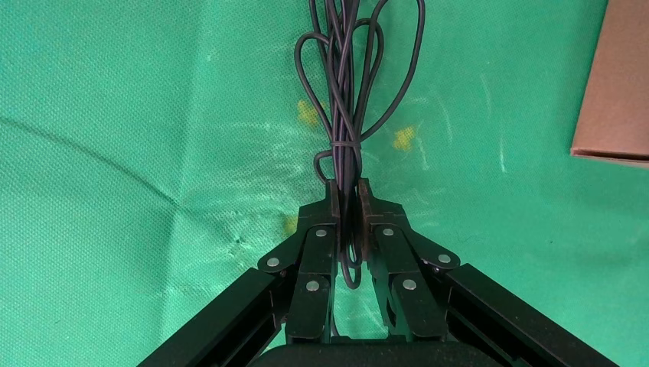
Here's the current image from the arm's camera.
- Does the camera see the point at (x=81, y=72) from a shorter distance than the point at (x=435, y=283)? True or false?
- false
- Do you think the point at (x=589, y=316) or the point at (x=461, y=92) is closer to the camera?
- The point at (x=461, y=92) sits closer.
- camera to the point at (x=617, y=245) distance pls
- 0.24 m.
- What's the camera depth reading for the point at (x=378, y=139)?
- The point at (x=378, y=139) sits about 0.17 m away.
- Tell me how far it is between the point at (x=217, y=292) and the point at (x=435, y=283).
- roughly 0.11 m
